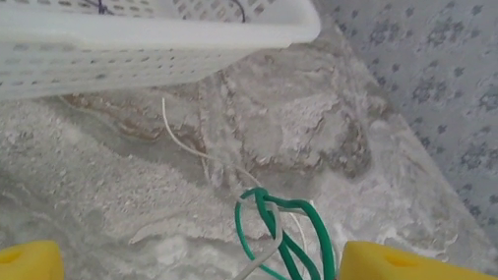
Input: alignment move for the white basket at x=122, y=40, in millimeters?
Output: 31 mm to the left and 34 mm up
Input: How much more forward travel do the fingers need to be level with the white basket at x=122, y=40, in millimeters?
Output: Around 82 mm
